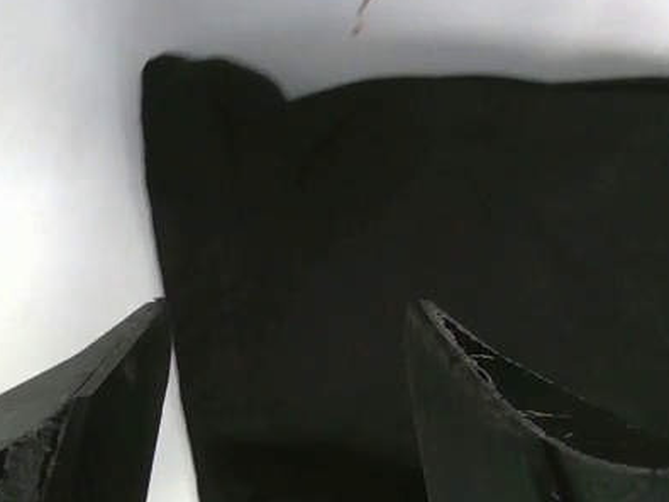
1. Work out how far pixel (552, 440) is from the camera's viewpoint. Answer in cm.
7.8 centimetres
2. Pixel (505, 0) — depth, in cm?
14.9 centimetres
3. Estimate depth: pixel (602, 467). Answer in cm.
6.3 centimetres
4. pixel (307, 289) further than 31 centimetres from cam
No
